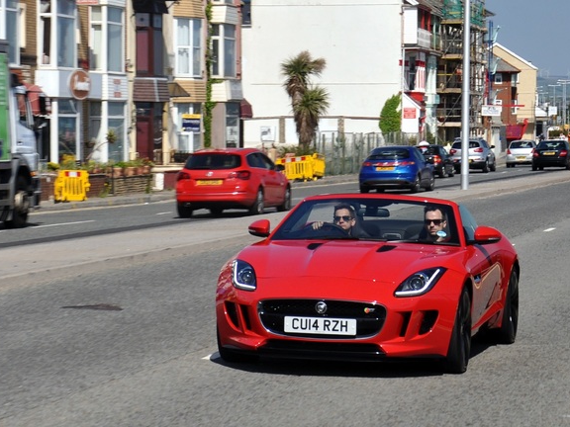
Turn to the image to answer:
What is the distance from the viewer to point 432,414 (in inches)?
296

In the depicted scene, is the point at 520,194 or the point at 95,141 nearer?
the point at 520,194

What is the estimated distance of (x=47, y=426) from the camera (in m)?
7.08

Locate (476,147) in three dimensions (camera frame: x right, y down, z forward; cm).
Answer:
(1012, -348, 6805)

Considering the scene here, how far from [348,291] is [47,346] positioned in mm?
3011

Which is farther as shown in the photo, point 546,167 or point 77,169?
point 546,167

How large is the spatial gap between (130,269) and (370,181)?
1000 inches

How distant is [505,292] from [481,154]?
58.5 metres

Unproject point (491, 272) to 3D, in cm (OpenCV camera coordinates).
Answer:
(159, 45, 995)

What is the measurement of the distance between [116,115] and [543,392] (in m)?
43.9

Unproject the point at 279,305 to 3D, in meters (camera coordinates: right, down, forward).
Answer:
(-0.04, 0.61, 8.55)

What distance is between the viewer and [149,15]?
53567mm

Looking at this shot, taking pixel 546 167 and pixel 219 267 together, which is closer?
pixel 219 267

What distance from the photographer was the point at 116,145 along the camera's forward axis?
5079 centimetres

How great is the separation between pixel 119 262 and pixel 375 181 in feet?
83.0

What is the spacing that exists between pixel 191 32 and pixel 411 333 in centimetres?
5098

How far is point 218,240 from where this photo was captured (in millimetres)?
19470

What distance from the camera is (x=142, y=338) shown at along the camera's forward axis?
35.2 feet

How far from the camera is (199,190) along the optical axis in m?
29.5

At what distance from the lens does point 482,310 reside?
963cm

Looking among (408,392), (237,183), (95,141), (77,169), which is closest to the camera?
(408,392)

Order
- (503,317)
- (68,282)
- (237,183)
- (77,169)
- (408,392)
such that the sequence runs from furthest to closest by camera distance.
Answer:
(77,169) → (237,183) → (68,282) → (503,317) → (408,392)

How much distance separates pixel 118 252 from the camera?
1739cm
